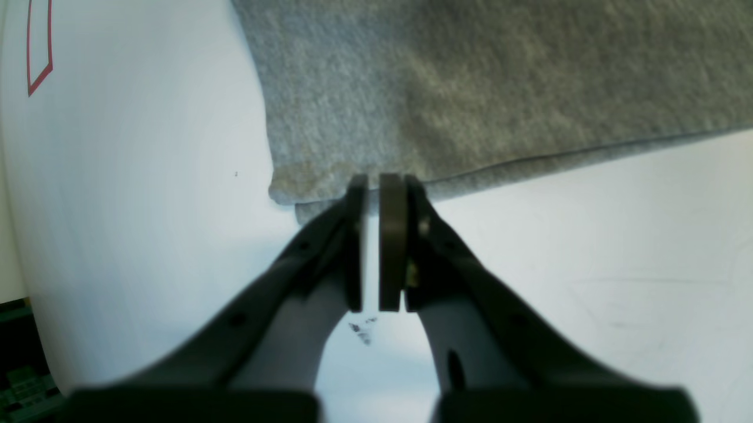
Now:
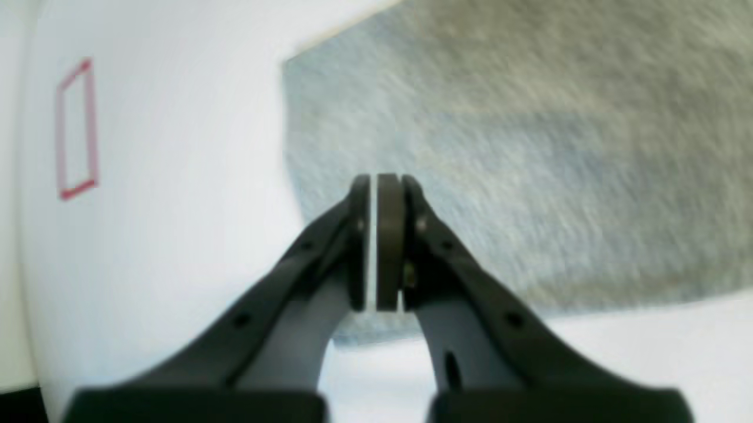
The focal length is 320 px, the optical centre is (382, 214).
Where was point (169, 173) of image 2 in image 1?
[118, 42]
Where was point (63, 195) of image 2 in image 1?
[30, 88]
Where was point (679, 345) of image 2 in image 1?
out of view
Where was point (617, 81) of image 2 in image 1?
out of view
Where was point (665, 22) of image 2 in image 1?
out of view
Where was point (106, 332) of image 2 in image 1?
[83, 232]
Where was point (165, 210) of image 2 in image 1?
[118, 88]
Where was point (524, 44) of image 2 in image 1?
out of view
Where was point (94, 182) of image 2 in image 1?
[50, 69]
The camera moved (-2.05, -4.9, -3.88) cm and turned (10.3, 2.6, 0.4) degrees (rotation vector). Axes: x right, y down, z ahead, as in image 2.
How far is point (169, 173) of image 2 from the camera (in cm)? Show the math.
Same point in image 1: (118, 42)
Lens distortion: small
Without the rotation = (118, 42) rotated by (-10.3, -2.6, -0.4) degrees = (113, 107)
Disparity in y = 107 - 173 = -66 px
Pixels from centre = 107 - 214 = -107 px
Depth = (focal length × move down - pixels from centre × move ahead) / disparity = (320 × (-4.9) - (-107) × (-3.88)) / (-66) = (-1568 - 415.16) / (-66) = -1983.16 / (-66) = 30.0 cm
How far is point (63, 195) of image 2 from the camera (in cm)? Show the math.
Same point in image 1: (30, 88)
Lens distortion: too large to triangulate
Depth ≈ 37.9 cm
